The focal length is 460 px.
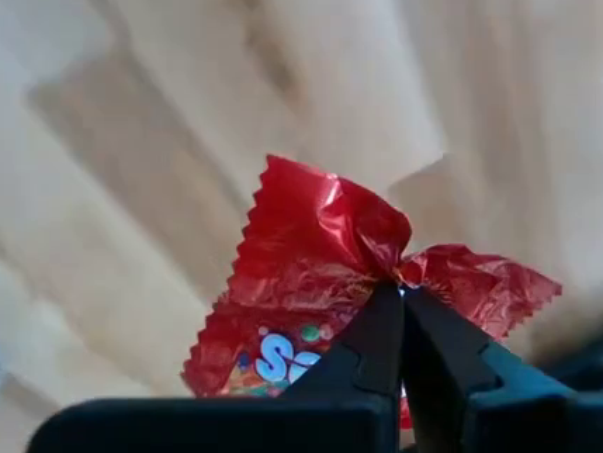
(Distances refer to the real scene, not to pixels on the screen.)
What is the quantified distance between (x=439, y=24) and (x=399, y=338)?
14.6 centimetres

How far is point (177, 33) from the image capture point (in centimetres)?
16.2

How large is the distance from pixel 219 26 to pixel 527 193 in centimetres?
16.8

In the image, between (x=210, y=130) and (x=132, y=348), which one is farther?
(x=132, y=348)

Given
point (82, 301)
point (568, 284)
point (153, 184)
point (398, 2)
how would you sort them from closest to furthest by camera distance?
point (398, 2) → point (153, 184) → point (82, 301) → point (568, 284)

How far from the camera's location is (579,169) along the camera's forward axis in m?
0.224

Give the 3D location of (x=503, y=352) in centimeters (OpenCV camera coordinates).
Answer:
(3.2, 2.0, 6.8)

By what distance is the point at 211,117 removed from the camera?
0.588ft

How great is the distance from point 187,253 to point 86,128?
6.4 centimetres

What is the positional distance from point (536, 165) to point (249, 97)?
0.477 ft

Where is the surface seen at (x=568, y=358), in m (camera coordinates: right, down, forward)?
(0.187, 0.092, 0.296)

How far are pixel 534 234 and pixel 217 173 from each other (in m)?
0.174

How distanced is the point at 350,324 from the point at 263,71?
12.2cm

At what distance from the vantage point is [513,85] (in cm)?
19.3

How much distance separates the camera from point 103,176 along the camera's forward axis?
0.603 feet

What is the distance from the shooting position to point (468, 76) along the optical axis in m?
0.188

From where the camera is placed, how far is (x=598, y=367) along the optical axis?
0.932 feet

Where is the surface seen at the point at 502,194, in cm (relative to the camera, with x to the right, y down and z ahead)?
(10.4, -1.6, 22.3)

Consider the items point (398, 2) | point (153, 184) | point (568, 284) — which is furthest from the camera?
point (568, 284)

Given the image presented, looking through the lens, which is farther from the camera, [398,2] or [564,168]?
[564,168]

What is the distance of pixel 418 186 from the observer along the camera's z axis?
0.212 m

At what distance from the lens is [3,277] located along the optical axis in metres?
0.198

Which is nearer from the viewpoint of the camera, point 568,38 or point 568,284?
point 568,38
